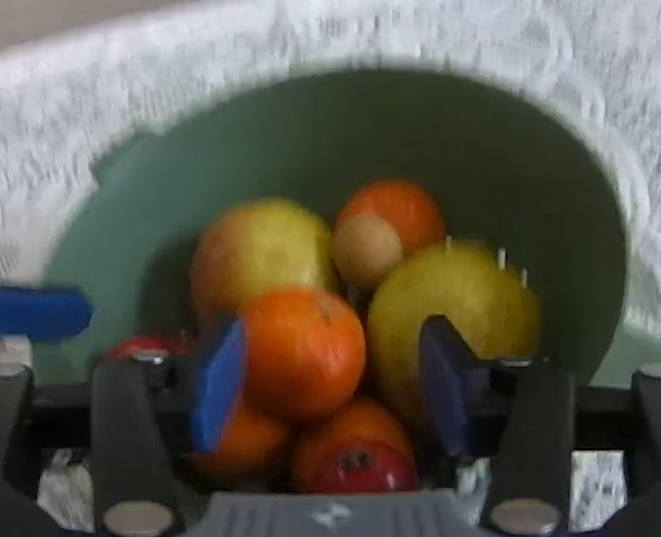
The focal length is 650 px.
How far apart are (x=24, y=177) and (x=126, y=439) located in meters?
0.40

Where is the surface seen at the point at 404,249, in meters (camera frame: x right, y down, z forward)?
(0.029, -0.007, 0.259)

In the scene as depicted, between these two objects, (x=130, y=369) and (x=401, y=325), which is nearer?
(x=130, y=369)

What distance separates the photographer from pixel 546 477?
0.07 meters

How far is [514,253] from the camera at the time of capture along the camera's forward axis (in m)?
0.26

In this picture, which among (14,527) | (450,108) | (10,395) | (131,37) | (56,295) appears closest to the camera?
(14,527)

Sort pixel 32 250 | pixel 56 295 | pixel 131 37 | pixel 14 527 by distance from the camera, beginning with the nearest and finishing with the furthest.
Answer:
pixel 14 527 < pixel 56 295 < pixel 32 250 < pixel 131 37

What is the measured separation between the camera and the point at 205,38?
487mm

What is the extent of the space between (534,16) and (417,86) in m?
0.21

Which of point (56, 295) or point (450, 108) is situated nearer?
point (56, 295)

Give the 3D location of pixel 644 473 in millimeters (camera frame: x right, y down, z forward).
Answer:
(38, 26, 71)

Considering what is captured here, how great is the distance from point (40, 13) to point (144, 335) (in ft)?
1.70

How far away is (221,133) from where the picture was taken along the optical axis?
27.6 centimetres

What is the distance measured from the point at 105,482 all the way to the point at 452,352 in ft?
0.22

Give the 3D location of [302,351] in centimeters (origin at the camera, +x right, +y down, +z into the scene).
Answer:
(-0.8, 2.5, 20.2)

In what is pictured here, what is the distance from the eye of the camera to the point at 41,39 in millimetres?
587

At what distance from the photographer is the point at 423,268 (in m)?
0.22

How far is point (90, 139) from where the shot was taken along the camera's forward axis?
0.43m

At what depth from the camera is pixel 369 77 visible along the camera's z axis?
0.871 ft

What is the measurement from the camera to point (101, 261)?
253 mm

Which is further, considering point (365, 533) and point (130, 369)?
point (130, 369)

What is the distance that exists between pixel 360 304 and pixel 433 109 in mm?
85

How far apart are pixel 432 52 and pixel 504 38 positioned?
49 mm
